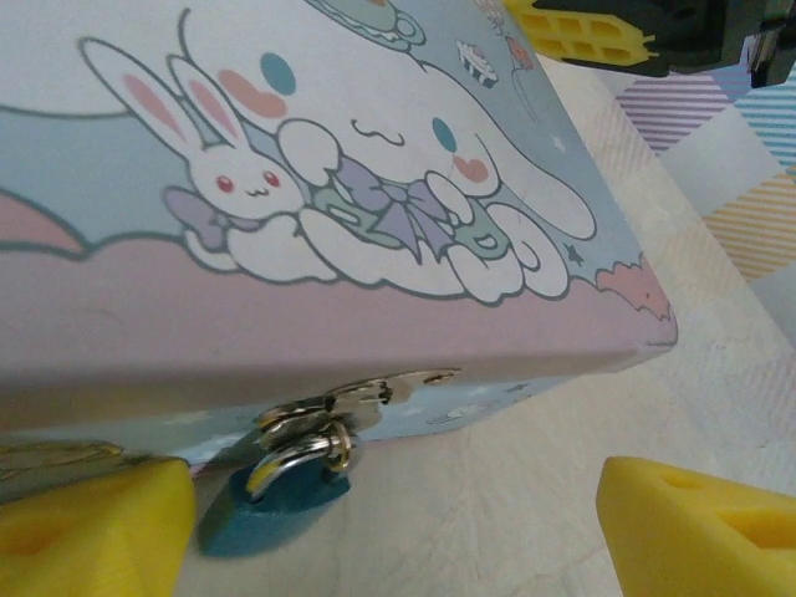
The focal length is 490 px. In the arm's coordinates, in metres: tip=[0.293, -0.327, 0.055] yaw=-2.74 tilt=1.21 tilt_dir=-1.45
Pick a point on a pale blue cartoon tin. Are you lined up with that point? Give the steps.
Pale blue cartoon tin: pixel (372, 187)
Going straight down, the gripper lands at: (302, 524)
Offset right in the image: about -0.031 m (as if seen from straight overhead; perspective puts the point's pixel right of the landing spot)
Offset up in the image: about 0.029 m
Image right, in the arm's axes = (cos(yaw), sin(yaw)) = (cos(-2.74), sin(-2.74)) = (-0.920, -0.391)
Image up, in the arm's axes = (-sin(yaw), cos(yaw)) = (0.391, -0.920)
Move = offset right * image right + offset up * image up = -0.031 * (-0.920, -0.391) + 0.029 * (0.391, -0.920) = (0.040, -0.015) m
New position = tip + move = (0.293, -0.327) + (0.040, -0.015) = (0.333, -0.342) m
Length of the move = sqrt(0.040^2 + (-0.015)^2) = 0.043 m
Lined up (within 0.02 m)? 0.043 >= 0.02, so no
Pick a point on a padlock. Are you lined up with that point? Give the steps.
Padlock: pixel (268, 504)
Going straight down, the gripper lands at: (302, 524)
Offset right in the image: about -0.019 m
Offset up in the image: about -0.004 m
Image right, in the arm's axes = (cos(yaw), sin(yaw)) = (cos(-2.74), sin(-2.74)) = (-0.920, -0.391)
Image up, in the arm's axes = (-sin(yaw), cos(yaw)) = (0.391, -0.920)
Move = offset right * image right + offset up * image up = -0.019 * (-0.920, -0.391) + (-0.004) * (0.391, -0.920) = (0.016, 0.011) m
New position = tip + move = (0.293, -0.327) + (0.016, 0.011) = (0.309, -0.316) m
Length of the move = sqrt(0.016^2 + 0.011^2) = 0.019 m
Lined up (within 0.02 m)? 0.019 < 0.02, so yes
